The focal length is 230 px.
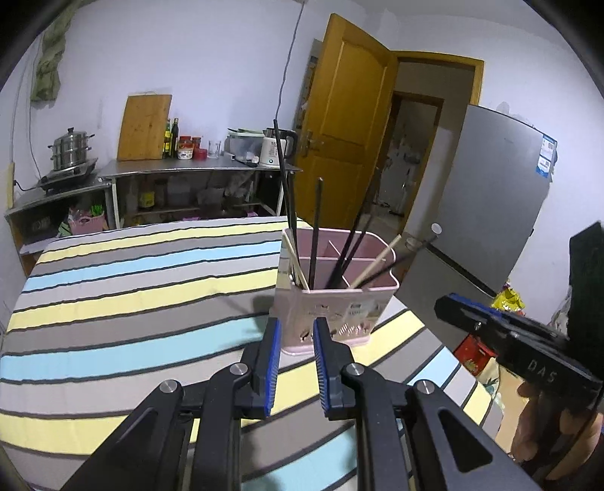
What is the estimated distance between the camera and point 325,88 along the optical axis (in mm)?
1222

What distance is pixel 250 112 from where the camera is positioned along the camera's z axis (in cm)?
139.5

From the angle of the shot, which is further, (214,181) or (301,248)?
(214,181)

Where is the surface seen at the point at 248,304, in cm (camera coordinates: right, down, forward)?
(-7.9, 6.5, 35.6)

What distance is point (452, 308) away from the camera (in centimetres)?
13.8

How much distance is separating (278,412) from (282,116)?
186.4 centimetres

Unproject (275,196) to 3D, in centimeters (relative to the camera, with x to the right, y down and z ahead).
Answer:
(-16.2, -46.3, 154.4)

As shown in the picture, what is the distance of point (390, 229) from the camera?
309.2cm

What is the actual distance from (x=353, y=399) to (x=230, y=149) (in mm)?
1652

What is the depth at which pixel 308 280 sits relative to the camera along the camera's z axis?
0.862ft

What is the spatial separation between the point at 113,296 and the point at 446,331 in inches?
53.40

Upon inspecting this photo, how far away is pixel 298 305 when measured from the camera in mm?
255

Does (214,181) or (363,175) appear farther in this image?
(363,175)

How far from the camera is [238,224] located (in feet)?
1.965

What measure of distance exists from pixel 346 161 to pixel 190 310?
1720 millimetres

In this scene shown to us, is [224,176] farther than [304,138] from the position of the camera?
Yes

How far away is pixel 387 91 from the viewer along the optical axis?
1469 millimetres

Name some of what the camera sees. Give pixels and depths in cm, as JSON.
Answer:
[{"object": "striped bench", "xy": [132, 302], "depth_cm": 29.3}]
